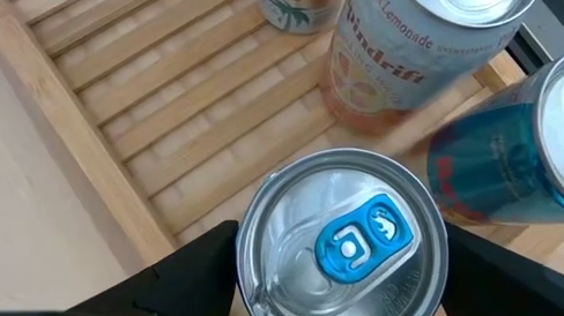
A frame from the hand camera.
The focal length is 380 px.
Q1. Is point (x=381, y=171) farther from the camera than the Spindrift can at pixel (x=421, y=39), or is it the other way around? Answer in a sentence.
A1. The Spindrift can at pixel (x=421, y=39) is the farther one.

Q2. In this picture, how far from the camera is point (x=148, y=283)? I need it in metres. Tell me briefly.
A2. Maybe 0.069 metres.

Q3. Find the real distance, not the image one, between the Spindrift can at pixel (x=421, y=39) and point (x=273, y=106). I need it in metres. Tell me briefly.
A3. approx 0.122 metres

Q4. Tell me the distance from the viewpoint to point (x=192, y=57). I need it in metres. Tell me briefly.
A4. About 0.245 metres.

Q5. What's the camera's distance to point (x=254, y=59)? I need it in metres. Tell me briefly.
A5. 0.246 metres from the camera.

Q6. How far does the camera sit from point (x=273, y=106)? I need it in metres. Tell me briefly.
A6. Approximately 0.240 metres.

